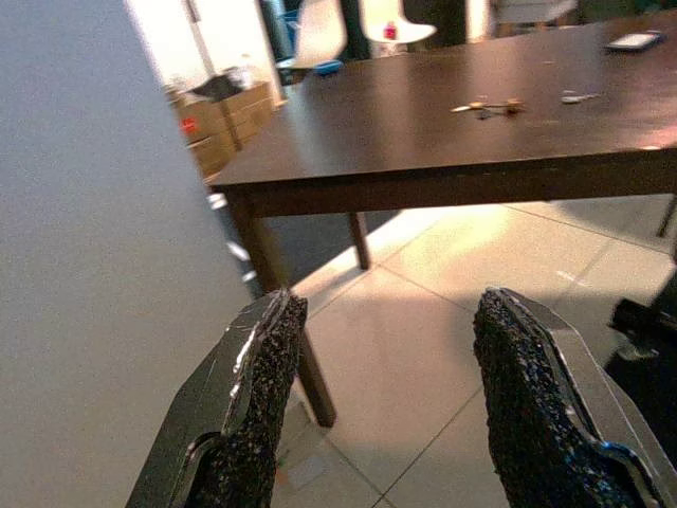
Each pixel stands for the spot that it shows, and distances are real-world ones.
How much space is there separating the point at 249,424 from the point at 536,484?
49mm

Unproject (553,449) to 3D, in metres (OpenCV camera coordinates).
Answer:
(0.033, 0.031, 0.068)

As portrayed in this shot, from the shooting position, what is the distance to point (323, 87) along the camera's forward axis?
1.03 meters

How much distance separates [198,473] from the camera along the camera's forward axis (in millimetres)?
63

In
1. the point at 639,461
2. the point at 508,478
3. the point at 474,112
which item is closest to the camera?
the point at 639,461

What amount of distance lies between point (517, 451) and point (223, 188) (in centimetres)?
64.6

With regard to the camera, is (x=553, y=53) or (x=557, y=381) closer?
(x=557, y=381)

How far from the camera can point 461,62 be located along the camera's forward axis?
96.7 cm

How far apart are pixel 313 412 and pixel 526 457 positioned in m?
1.06

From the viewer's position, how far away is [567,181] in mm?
540

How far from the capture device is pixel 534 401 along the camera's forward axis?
0.07 meters

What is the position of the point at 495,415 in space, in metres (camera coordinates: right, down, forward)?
(0.032, 0.034, 0.090)

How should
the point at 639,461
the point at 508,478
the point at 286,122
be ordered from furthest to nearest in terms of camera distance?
the point at 286,122, the point at 508,478, the point at 639,461

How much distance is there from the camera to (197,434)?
66mm

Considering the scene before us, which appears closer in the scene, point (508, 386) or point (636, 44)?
point (508, 386)

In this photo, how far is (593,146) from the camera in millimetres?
524

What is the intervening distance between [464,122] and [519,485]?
66.8cm

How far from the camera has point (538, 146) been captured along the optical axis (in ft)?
1.82

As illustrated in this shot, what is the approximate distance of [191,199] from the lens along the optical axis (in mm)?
684

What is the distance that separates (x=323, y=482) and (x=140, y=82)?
865 millimetres

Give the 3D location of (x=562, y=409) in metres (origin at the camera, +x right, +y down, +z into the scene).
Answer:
(0.036, 0.025, 0.070)

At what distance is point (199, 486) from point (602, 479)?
5.8 centimetres

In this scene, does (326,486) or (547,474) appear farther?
(326,486)
